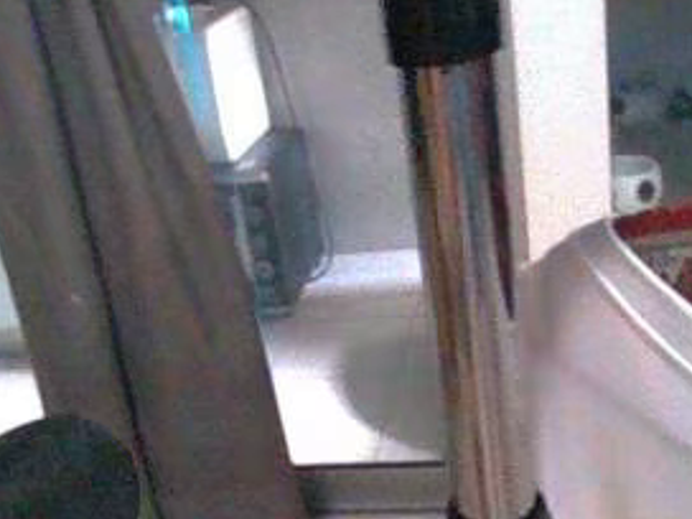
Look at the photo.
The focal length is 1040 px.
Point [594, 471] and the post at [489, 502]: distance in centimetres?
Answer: Close to 7.3 centimetres.
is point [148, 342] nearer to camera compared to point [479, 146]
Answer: no
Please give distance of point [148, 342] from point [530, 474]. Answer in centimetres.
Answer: That's roughly 87.8 centimetres.
